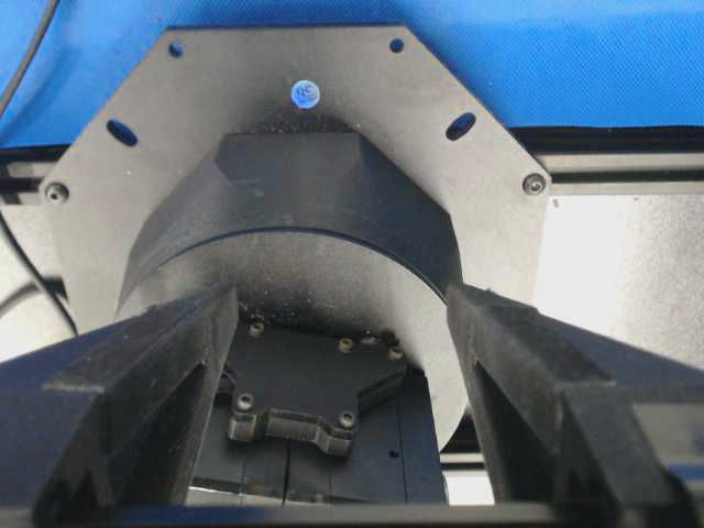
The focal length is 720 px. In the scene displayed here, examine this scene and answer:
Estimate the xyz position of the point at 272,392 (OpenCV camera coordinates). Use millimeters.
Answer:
(-20, 31, 189)

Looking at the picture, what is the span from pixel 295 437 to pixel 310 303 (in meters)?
0.04

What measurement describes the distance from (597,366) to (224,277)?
0.13 m

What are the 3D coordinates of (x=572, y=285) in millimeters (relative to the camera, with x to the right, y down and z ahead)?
(100, 5, 316)

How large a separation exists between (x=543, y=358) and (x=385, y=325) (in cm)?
11.6

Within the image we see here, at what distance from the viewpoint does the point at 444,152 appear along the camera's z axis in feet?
0.87

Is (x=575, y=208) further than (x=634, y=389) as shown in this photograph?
Yes

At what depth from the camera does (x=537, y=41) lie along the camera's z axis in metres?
0.26

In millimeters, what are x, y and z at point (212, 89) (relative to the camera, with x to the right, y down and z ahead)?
(-47, -64, 249)

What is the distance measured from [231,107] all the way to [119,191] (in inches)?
2.13

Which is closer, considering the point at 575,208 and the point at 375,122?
the point at 375,122

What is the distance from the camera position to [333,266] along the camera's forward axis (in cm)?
20.7

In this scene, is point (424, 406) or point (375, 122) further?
point (375, 122)

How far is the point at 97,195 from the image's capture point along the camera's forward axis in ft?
0.87

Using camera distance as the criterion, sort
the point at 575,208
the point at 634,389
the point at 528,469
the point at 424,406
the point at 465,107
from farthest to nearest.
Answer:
the point at 575,208
the point at 465,107
the point at 424,406
the point at 528,469
the point at 634,389

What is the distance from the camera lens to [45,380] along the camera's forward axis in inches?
3.66

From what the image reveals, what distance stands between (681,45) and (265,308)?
182 mm

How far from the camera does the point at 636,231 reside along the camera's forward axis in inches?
11.93

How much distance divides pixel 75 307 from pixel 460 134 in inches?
6.57

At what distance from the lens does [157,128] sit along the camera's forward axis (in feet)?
0.84

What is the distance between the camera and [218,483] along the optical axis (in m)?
0.18

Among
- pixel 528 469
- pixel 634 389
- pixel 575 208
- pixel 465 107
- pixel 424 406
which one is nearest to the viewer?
pixel 634 389

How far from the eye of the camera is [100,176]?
0.862ft
